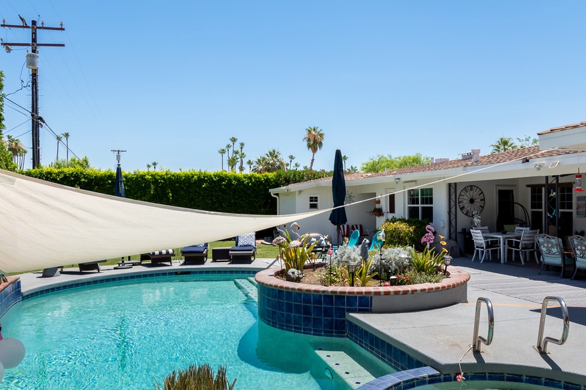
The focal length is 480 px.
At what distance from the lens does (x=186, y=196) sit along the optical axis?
2074 cm

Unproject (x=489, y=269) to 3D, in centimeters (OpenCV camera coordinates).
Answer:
(449, 171, 1072)

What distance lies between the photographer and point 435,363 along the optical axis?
4328 millimetres

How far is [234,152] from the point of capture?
66529mm

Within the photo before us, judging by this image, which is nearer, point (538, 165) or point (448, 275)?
point (448, 275)

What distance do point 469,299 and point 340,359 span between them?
8.98 ft

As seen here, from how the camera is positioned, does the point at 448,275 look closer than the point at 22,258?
No

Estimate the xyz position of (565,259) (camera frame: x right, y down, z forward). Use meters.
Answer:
(5.58, 1.33, 9.56)

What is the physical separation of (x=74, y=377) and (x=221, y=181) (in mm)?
16161

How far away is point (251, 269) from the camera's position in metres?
12.1

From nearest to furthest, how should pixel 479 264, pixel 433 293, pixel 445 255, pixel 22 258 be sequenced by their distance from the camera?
pixel 22 258 < pixel 433 293 < pixel 445 255 < pixel 479 264

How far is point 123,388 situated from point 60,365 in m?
1.29

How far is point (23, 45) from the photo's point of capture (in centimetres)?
1836

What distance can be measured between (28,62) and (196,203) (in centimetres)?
819

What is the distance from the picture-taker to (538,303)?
7.04 meters

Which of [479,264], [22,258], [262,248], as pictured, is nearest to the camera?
[22,258]

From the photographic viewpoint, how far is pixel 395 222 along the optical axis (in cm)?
1292

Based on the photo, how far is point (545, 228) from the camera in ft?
43.2

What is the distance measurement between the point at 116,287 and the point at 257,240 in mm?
8853

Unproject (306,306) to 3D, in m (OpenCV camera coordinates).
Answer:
(0.20, 1.57, 6.73)

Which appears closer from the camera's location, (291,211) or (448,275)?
(448,275)

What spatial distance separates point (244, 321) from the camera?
25.1ft

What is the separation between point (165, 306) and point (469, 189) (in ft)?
30.0
